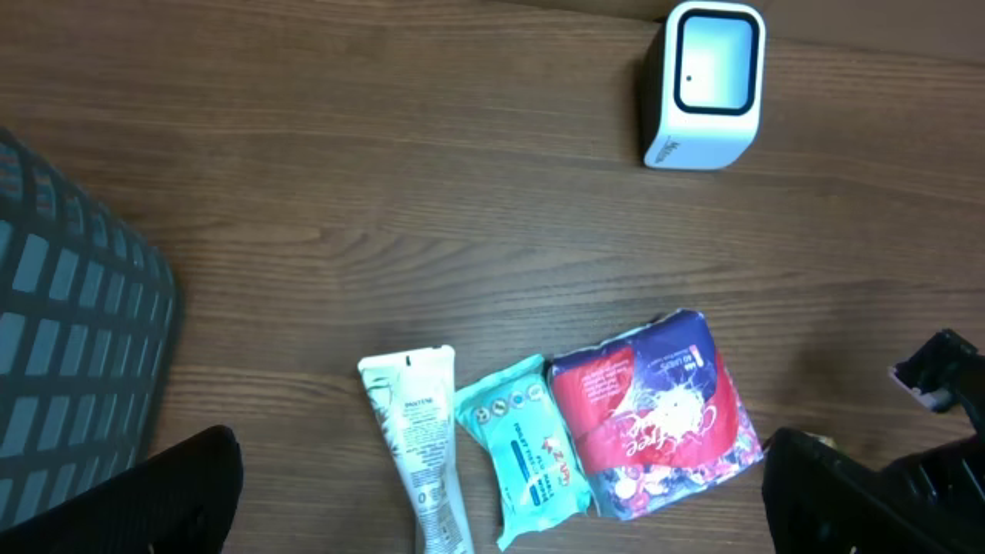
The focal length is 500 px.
TCP to the teal packet along tool axis: 228 mm
the grey plastic basket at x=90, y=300 left-right relation to gripper: left
the teal packet left-right relation to gripper: right
